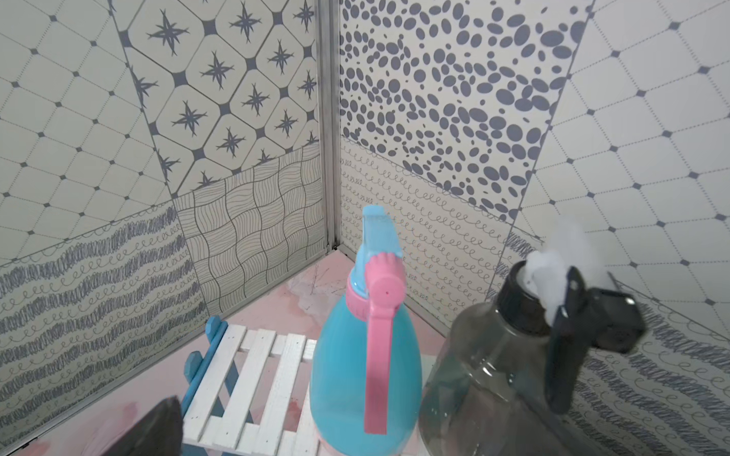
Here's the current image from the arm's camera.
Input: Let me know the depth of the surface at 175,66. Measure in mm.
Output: 459 mm
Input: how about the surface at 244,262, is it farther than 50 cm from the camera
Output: Yes
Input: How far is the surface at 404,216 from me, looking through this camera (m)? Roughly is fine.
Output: 0.67 m
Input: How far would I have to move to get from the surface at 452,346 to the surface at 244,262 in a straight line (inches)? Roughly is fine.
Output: 23 in
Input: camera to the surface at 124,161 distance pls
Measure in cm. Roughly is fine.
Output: 46 cm
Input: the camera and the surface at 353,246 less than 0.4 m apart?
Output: No
